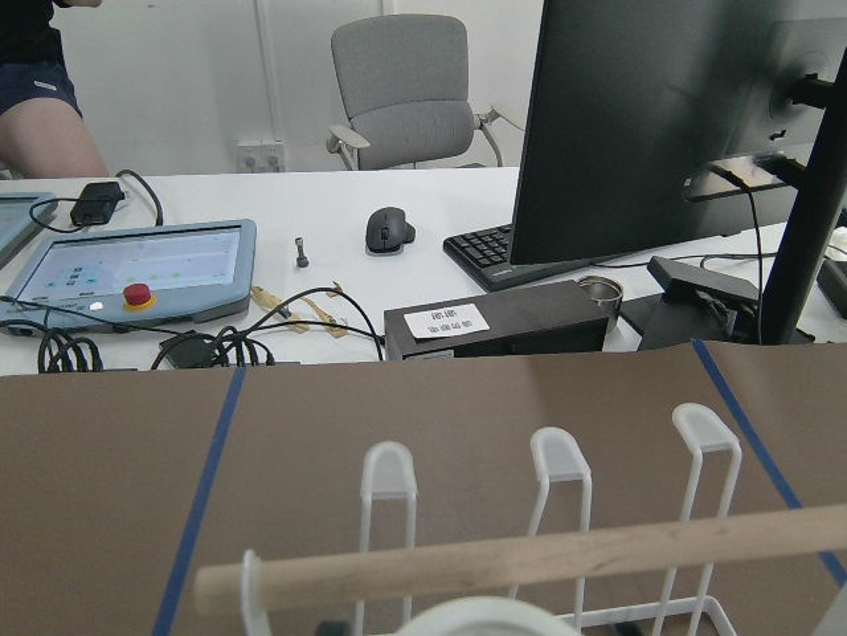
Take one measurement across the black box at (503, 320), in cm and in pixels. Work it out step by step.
Actual span ≈ 23.3 cm
Edge pixels: (386, 327), (605, 314)
Span in pixels = √((605 − 386)² + (327 − 314)²) = 219 px
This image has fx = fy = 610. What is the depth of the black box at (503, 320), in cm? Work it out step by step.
Distance = focal length × actual span / span in pixels = 610 × 23.3 / 219 = 64.9 cm
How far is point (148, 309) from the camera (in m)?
0.724
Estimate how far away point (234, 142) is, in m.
2.331
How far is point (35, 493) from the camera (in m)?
0.415
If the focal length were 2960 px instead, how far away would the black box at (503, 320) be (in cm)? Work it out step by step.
Distance = focal length × actual span / span in pixels = 2960 × 23.3 / 219 = 314.9 cm
